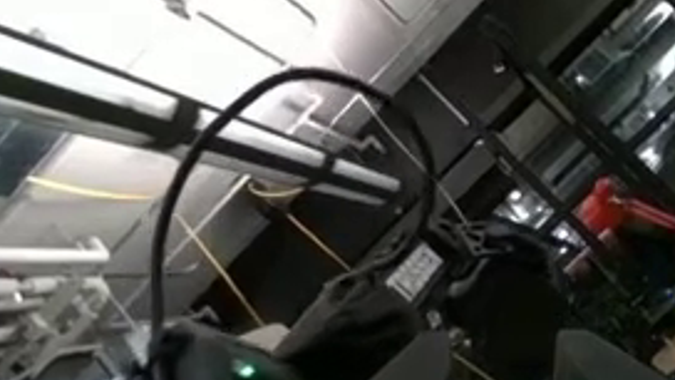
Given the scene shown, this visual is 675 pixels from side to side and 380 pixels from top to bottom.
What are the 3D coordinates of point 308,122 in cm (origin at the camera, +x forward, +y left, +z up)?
(453.6, 14.3, 36.6)

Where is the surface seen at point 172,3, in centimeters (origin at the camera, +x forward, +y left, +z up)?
(316.4, 60.9, 69.8)

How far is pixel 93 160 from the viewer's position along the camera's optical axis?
3802 mm

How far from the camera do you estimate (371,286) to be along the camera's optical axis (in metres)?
0.406

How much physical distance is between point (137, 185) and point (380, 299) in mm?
3880

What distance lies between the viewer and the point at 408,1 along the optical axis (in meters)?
4.500

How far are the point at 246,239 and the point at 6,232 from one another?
1.613m

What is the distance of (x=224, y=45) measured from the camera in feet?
11.804

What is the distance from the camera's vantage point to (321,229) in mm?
4872

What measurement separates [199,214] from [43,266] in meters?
1.036

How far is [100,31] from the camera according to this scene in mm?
3006

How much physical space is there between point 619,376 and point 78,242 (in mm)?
4231

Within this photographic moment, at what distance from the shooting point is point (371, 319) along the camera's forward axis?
1.236 feet

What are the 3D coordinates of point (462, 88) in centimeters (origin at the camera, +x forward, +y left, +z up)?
(495.1, -78.4, 62.5)

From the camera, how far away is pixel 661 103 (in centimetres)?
462.9

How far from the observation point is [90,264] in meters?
4.094
